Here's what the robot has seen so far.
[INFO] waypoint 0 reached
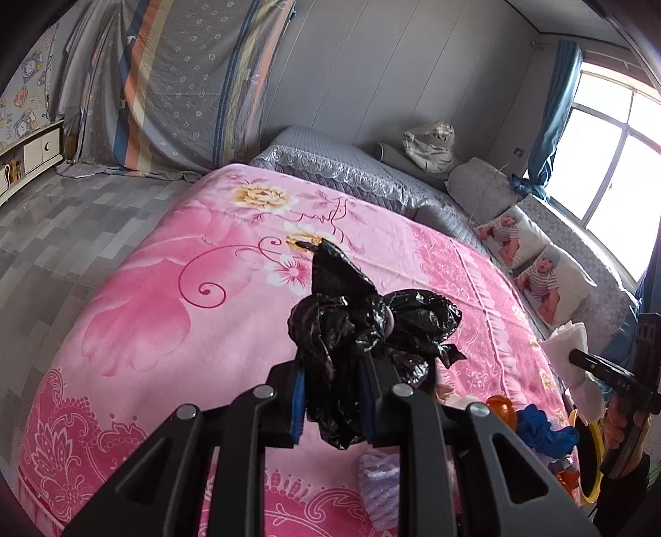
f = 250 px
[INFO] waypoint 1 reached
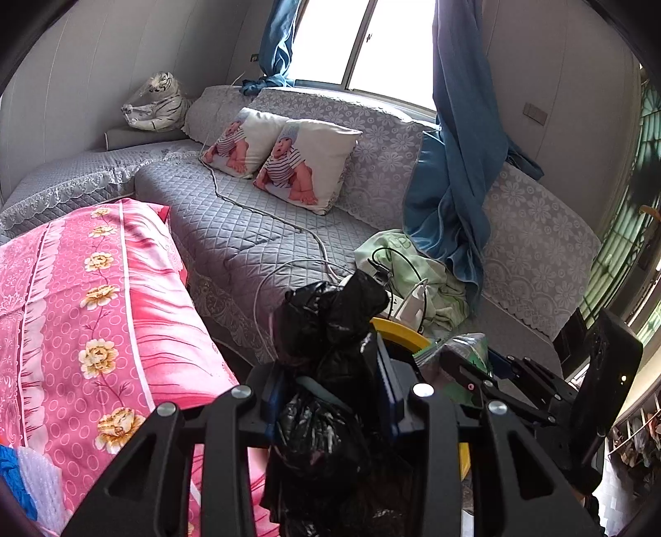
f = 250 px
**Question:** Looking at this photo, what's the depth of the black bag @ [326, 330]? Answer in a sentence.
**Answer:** In camera coordinates, the black bag @ [326, 330] has a depth of 0.098 m.

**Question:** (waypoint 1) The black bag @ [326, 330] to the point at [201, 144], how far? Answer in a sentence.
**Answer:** Measured in 3D, the distance from the black bag @ [326, 330] to the point at [201, 144] is 1.904 m.

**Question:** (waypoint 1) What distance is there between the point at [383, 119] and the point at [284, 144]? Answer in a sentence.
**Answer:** The point at [383, 119] and the point at [284, 144] are 0.441 m apart.

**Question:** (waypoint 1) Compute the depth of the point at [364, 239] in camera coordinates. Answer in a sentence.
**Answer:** The point at [364, 239] has a depth from the camera of 0.847 m.

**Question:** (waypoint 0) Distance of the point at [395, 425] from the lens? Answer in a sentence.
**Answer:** The z-distance from the camera to the point at [395, 425] is 0.066 m.

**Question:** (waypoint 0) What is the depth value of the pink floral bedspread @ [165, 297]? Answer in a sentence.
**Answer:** The range from the camera to the pink floral bedspread @ [165, 297] is 0.207 m.

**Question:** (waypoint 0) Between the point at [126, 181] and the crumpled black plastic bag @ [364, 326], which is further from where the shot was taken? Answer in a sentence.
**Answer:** Between the crumpled black plastic bag @ [364, 326] and the point at [126, 181], the greater distance from the camera belongs to the point at [126, 181].

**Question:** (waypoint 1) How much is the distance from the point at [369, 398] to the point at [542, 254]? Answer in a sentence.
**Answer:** distance from the point at [369, 398] to the point at [542, 254] is roughly 0.933 m

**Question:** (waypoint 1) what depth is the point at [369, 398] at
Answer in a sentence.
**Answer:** The point at [369, 398] has a depth from the camera of 0.093 m.

